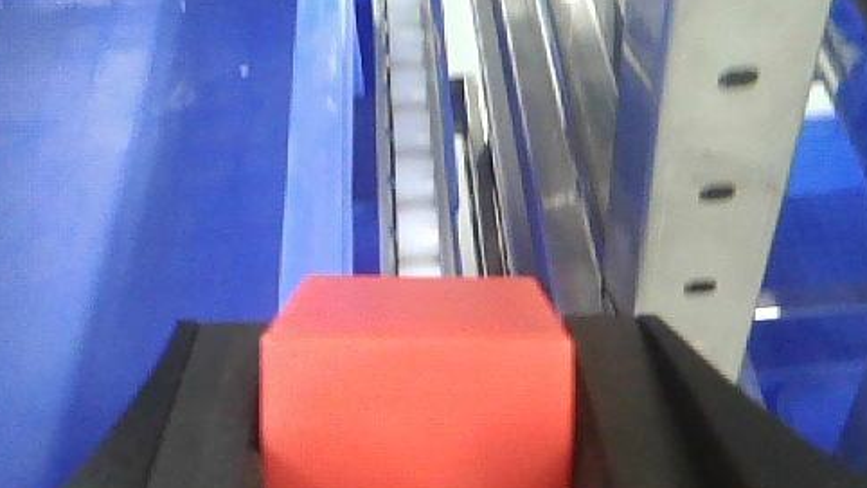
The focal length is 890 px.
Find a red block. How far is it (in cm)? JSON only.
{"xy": [418, 431], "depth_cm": 9.0}
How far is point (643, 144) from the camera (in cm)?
30.5
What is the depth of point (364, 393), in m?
0.090
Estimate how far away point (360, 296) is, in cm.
10.7
